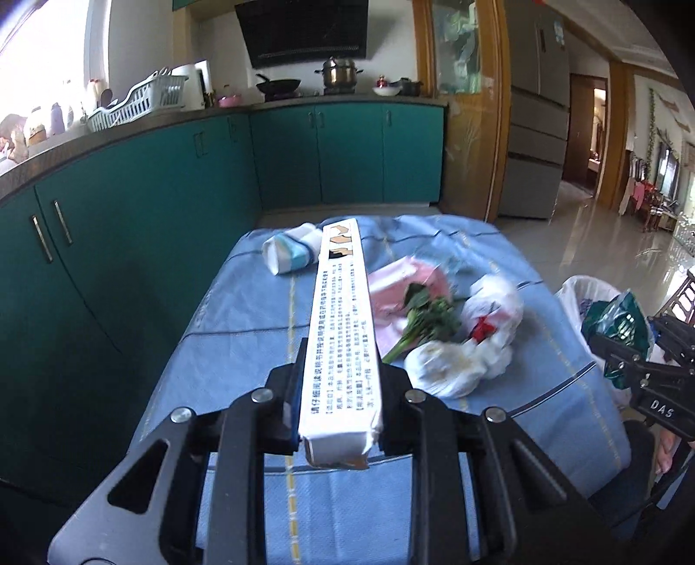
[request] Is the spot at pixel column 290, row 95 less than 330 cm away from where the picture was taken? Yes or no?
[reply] yes
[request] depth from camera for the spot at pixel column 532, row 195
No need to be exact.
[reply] 156 cm
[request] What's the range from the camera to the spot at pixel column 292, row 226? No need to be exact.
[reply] 162 cm
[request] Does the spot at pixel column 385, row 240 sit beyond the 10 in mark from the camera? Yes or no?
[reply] yes
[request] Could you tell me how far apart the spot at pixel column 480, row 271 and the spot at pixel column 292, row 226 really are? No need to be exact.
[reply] 138 cm
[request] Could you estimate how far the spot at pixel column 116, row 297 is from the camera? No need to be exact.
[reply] 46 cm
